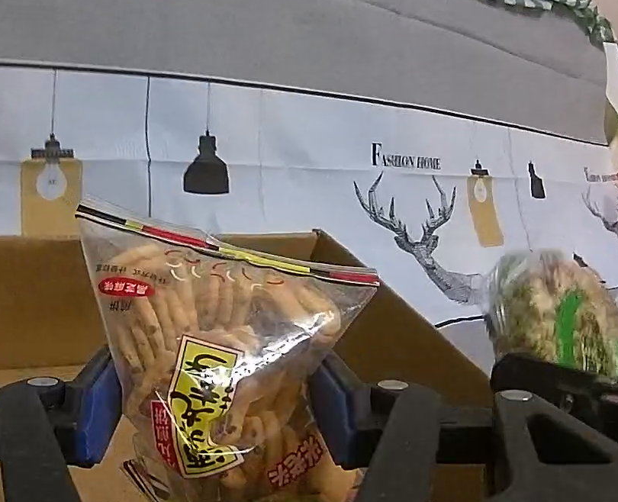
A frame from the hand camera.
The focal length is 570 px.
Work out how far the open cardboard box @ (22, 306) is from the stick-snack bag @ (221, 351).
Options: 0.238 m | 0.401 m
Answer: 0.238 m
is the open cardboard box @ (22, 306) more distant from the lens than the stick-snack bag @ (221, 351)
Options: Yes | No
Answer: Yes
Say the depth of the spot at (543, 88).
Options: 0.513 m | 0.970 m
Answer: 0.970 m
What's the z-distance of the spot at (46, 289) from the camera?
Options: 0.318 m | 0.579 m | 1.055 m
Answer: 0.318 m
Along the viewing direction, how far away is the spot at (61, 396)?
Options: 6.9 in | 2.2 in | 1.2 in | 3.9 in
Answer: 3.9 in
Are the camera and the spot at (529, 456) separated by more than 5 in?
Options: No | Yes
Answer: No
